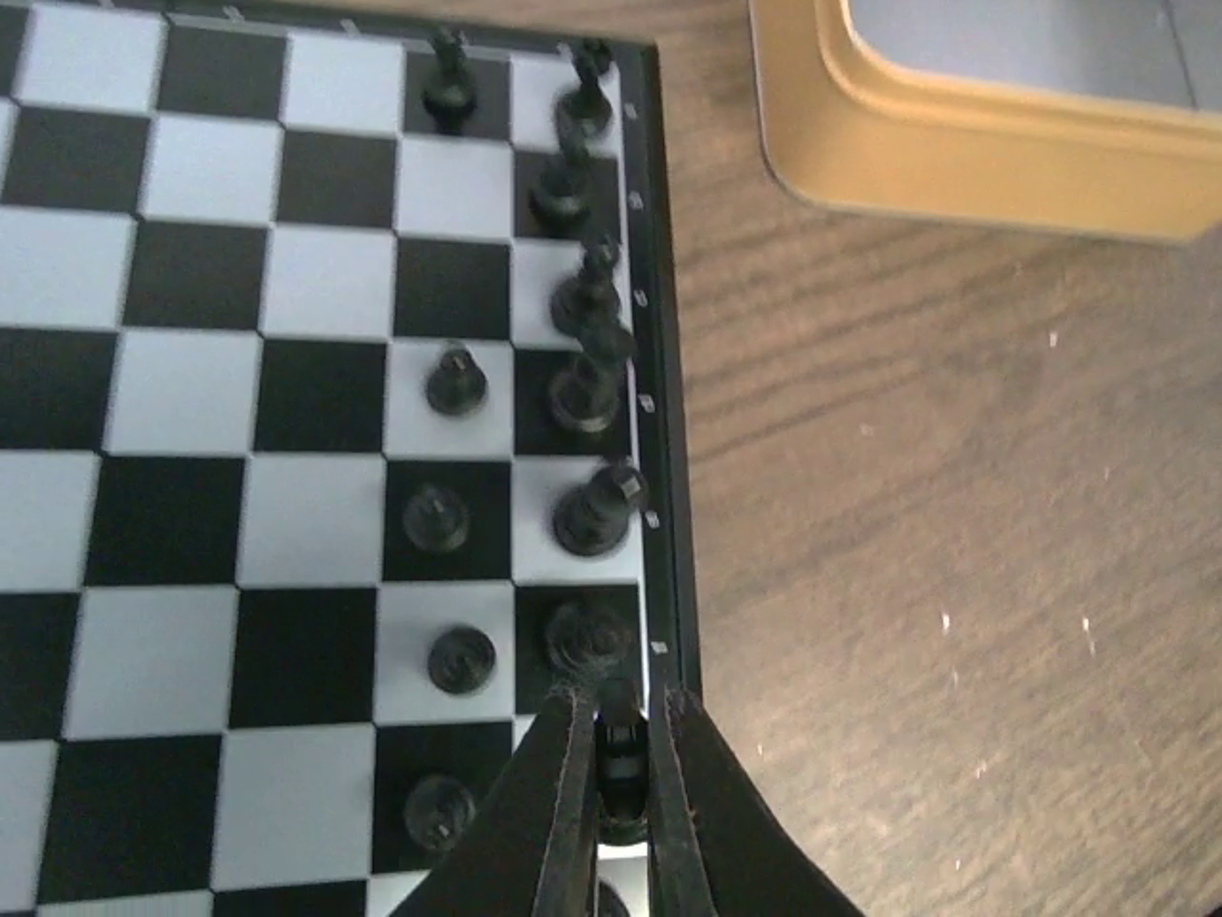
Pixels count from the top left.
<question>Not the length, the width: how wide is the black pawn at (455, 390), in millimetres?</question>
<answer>15 millimetres.</answer>
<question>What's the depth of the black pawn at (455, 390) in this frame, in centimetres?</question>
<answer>18.6 centimetres.</answer>
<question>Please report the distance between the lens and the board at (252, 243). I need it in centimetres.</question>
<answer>19.5 centimetres.</answer>
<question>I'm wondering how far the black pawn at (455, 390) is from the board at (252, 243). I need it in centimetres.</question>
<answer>6.9 centimetres.</answer>
